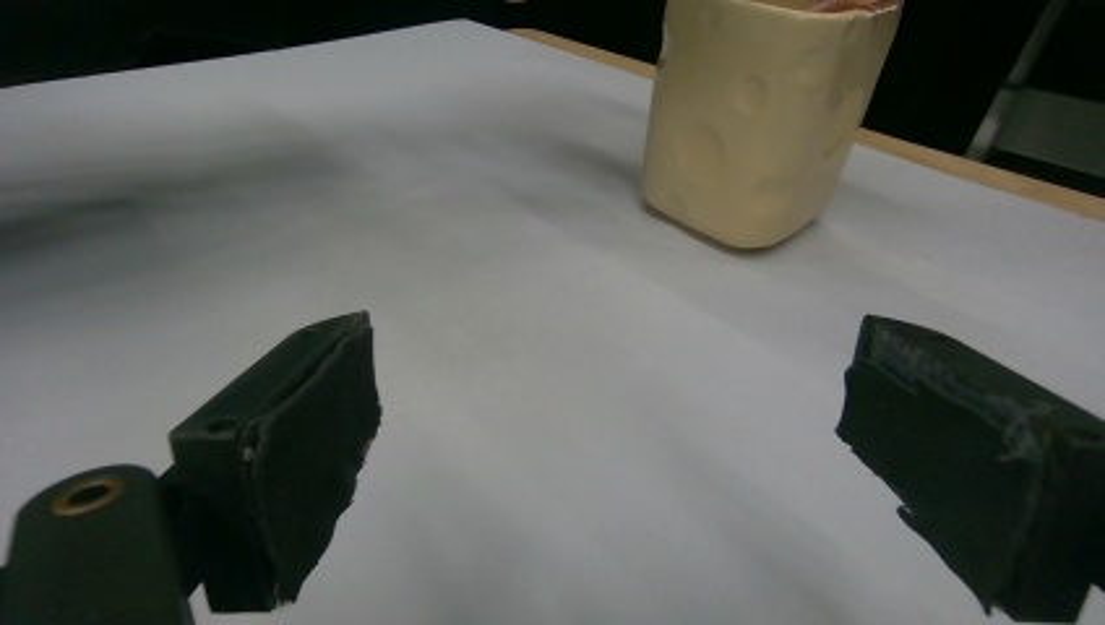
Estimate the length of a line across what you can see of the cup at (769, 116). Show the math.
Physical span ≈ 9.6 cm
Edge pixels: (652, 97), (855, 130)
Span in the image = √((855 - 652)² + (130 - 97)²) = 206 px
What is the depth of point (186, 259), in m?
0.266
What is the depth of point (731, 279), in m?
0.270
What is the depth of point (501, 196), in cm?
32.6
